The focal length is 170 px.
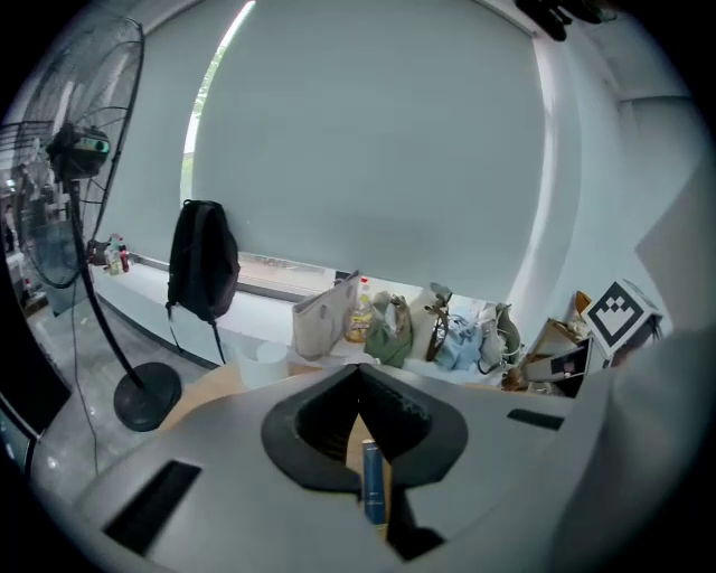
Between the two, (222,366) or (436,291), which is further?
(436,291)

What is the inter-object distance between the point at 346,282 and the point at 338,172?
40.7cm

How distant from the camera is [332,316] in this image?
559mm

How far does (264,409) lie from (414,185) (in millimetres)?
716

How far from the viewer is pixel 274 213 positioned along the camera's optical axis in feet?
2.01

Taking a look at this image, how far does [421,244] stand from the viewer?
0.66 m

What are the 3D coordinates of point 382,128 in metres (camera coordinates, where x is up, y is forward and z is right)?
(0.575, 0.486, 0.094)

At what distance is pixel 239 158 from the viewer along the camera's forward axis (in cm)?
51.4

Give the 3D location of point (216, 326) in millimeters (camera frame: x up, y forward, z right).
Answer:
(-167, 558, -562)

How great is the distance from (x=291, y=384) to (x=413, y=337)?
0.57 meters

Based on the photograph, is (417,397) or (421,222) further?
(421,222)

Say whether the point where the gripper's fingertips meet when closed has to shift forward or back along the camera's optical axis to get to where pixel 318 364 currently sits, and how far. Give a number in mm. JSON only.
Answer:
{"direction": "forward", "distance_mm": 444}

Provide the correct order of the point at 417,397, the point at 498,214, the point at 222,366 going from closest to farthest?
the point at 417,397
the point at 222,366
the point at 498,214

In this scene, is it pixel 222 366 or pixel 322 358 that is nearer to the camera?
pixel 222 366

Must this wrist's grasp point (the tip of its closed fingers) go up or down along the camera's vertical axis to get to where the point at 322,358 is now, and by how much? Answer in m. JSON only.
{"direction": "down", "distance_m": 0.211}

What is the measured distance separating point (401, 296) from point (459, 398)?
65.7 cm

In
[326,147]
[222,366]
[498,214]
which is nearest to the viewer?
[222,366]

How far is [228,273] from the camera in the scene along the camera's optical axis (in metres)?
0.59

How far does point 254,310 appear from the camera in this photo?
0.71m

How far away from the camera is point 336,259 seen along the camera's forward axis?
68.6cm

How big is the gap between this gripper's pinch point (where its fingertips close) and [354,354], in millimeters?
543

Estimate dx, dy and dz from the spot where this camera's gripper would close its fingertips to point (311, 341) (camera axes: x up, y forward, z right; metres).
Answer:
(-0.121, 0.383, -0.145)

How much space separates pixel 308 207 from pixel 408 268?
0.47 meters

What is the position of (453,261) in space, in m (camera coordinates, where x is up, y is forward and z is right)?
(0.103, 0.678, 0.425)

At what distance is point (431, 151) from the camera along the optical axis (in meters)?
0.52

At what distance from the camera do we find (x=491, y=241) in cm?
63.9

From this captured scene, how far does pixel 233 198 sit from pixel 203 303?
44.7 cm
